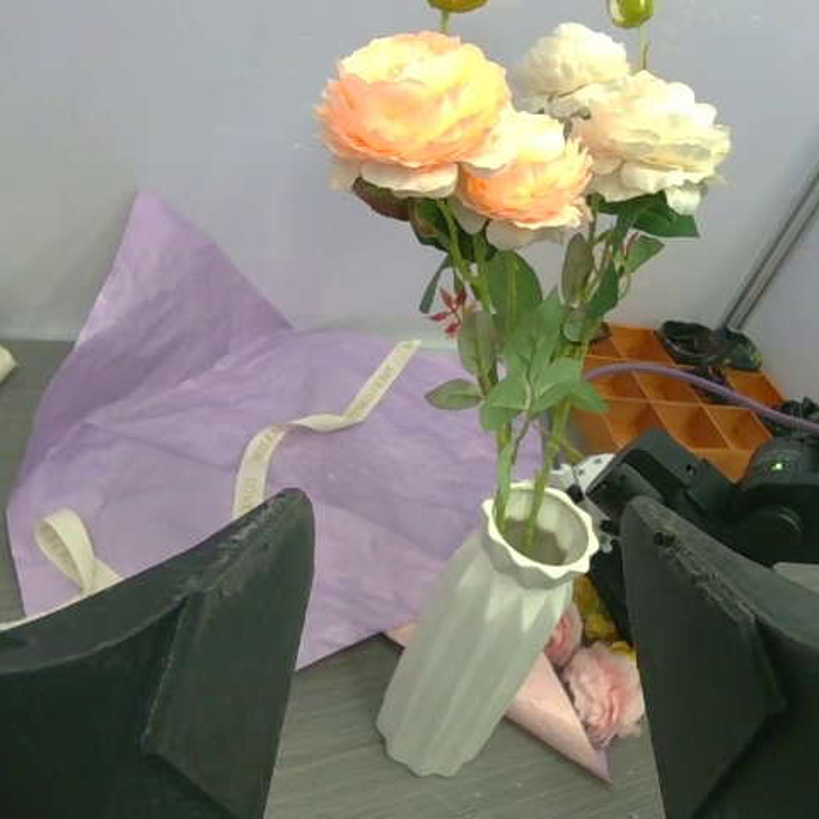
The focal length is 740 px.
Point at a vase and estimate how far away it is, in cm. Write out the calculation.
Location: (499, 601)
Edge pixels: (429, 600), (536, 658)
Apparent size = sqrt((536 - 429)**2 + (658 - 600)**2) = 122 px
Real size ~ 7.3 cm
Depth = focal length * real size / apparent size = 740 * 7.3 / 122 = 44.3 cm
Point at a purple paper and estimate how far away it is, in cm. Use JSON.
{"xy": [191, 367], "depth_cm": 76.2}
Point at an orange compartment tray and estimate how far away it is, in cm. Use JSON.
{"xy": [719, 430], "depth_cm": 93.4}
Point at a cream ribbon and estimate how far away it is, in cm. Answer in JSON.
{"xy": [62, 536], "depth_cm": 55.4}
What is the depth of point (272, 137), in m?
0.718
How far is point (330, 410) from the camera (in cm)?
78.8
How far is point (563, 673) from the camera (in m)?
0.606
